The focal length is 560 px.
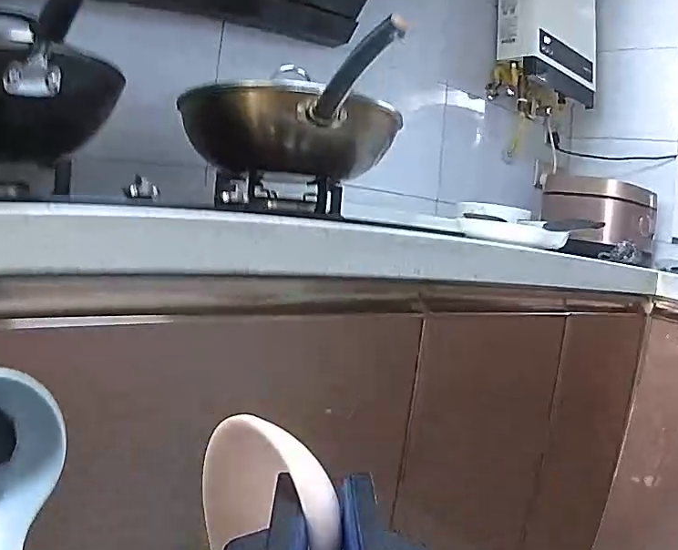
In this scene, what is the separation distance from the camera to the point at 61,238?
0.352 metres

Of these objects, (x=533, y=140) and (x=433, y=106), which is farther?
(x=533, y=140)

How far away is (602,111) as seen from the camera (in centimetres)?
152.9

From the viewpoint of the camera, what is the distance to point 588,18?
1423 mm

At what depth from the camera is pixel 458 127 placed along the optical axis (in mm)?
1371

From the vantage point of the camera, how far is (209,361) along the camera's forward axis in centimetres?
43.8

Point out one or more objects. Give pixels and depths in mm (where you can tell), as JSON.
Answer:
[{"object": "beige ceramic spoon", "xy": [259, 489]}, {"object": "white counter", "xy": [149, 243], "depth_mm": 391}]

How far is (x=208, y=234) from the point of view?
0.418m

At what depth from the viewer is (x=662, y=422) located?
0.884 meters

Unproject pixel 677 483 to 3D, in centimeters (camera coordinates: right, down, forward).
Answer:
(62.6, 36.0, 84.1)

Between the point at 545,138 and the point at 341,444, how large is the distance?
4.384ft

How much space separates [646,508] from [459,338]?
2.095ft

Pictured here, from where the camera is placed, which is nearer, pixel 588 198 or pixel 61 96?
pixel 61 96

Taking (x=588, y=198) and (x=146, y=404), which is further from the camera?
(x=588, y=198)

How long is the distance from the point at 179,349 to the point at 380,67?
97.8 centimetres

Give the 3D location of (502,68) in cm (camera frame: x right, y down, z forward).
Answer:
(43.4, -56.0, 139.1)

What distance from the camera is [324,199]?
798 millimetres

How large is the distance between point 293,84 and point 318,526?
2.057 feet
